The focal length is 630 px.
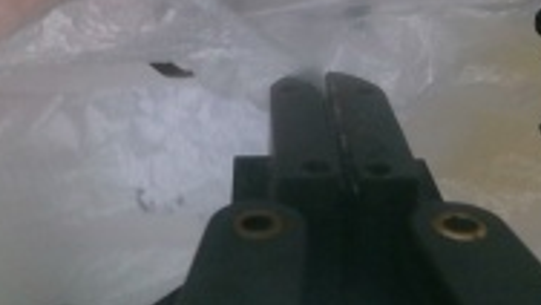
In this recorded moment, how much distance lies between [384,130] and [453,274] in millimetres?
31

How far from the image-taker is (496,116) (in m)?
0.217

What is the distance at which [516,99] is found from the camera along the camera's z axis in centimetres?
21.9

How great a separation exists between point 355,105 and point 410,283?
3.6 cm

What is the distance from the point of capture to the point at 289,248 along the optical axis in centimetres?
6.7

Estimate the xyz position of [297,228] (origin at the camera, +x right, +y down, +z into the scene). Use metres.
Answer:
(0.003, 0.008, 0.070)

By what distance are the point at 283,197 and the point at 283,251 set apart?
1.4 cm

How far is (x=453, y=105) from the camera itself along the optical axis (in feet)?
0.725

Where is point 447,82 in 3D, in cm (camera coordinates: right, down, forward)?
(6.4, -2.6, 22.5)

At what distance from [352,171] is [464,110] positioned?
15.1 centimetres

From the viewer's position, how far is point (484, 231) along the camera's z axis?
0.230 feet

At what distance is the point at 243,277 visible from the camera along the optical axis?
64mm

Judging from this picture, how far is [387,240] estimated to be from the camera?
0.079 metres

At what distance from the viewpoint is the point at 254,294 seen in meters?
0.061

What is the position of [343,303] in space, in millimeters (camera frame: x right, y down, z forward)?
(9, 19, 82)

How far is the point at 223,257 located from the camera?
67mm
